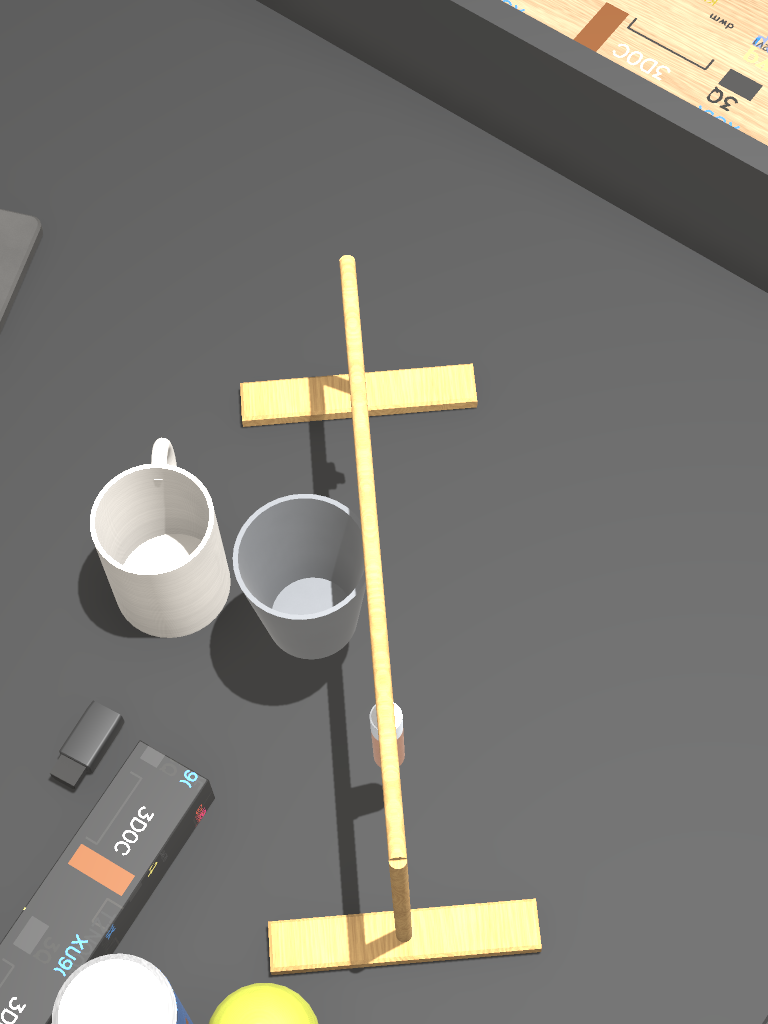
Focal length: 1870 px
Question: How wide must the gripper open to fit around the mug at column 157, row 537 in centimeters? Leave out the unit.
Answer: 7.4

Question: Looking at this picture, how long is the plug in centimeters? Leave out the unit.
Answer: 5.4

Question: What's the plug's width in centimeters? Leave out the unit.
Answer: 2.5

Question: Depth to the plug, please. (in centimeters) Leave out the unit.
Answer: 116.3

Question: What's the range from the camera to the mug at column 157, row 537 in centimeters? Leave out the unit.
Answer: 123.8

